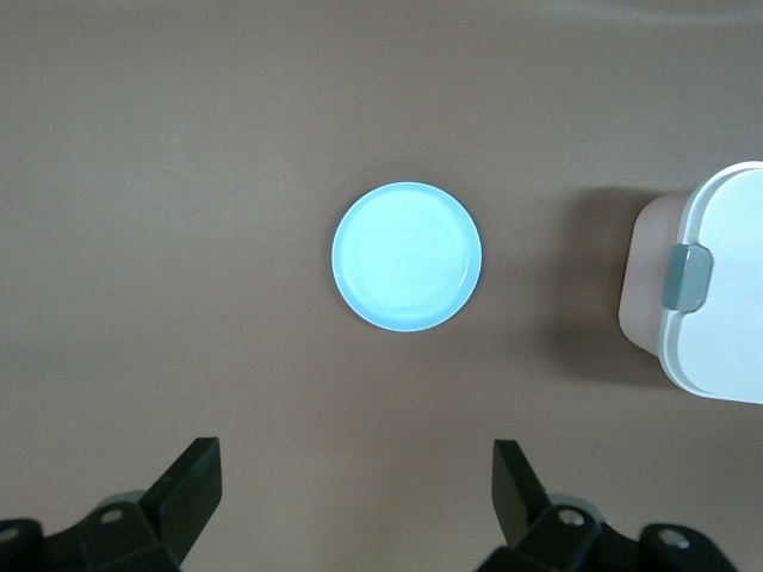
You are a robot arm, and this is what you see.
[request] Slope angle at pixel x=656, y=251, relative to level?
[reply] 81°
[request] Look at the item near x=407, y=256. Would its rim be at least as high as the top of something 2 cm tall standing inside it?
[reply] No
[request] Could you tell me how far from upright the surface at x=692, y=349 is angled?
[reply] 84°
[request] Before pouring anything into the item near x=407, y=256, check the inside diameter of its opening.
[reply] 17 cm
